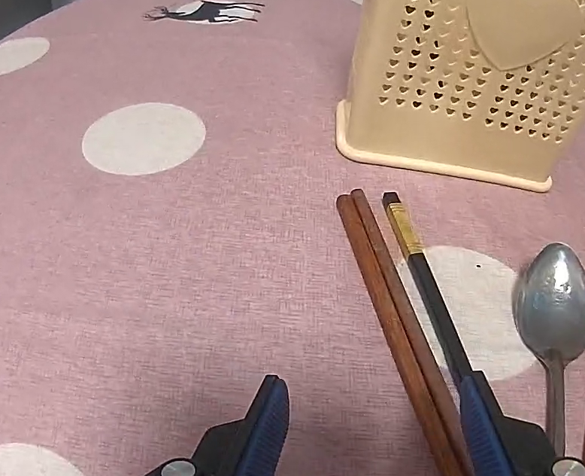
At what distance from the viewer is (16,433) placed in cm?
12.8

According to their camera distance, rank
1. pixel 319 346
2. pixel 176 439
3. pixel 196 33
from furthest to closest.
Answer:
1. pixel 196 33
2. pixel 319 346
3. pixel 176 439

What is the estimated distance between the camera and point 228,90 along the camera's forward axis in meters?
0.28

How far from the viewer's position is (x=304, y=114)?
27.2 cm

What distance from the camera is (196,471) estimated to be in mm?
77

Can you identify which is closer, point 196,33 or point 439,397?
point 439,397

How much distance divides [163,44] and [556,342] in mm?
329

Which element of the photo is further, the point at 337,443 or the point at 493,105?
the point at 493,105

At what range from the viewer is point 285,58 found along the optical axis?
0.33 m

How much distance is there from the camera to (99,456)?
0.420 ft

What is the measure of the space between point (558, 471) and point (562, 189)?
0.23 meters

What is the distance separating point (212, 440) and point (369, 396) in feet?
0.25

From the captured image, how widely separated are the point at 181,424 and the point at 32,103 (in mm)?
236

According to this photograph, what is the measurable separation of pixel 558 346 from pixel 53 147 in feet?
0.89

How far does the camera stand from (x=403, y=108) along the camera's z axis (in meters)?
0.22

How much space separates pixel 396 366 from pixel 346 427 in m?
0.03

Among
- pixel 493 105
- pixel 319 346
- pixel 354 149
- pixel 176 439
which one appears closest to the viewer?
pixel 176 439

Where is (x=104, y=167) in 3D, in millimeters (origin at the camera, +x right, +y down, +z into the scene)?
(-98, -36, 223)

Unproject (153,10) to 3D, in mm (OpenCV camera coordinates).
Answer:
(-136, -208, 379)

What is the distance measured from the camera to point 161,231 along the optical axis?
7.73 inches

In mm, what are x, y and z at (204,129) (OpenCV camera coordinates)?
(-50, -60, 251)

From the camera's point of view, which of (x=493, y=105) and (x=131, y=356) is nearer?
(x=131, y=356)

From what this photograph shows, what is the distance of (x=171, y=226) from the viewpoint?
7.83 inches
